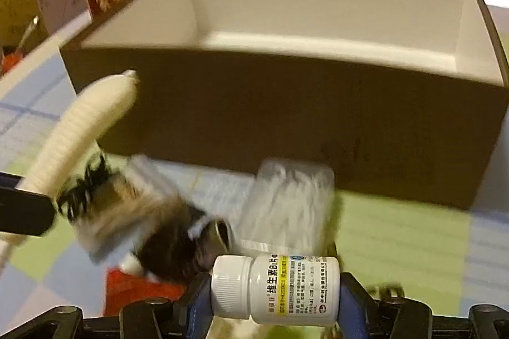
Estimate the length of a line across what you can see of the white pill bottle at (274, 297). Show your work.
Actual span ≈ 2.3 cm
Endpoints: (274, 323), (276, 254)
Apparent span = √((276 - 274)² + (323 - 254)²) = 69 px
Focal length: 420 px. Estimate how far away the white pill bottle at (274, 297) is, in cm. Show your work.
Depth = focal length × actual span / apparent span = 420 × 2.3 / 69 = 14.0 cm
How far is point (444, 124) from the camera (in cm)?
25.4
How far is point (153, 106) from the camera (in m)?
0.32
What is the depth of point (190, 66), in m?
0.28
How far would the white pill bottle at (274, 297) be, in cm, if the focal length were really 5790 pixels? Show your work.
Depth = focal length × actual span / apparent span = 5790 × 2.3 / 69 = 193.0 cm
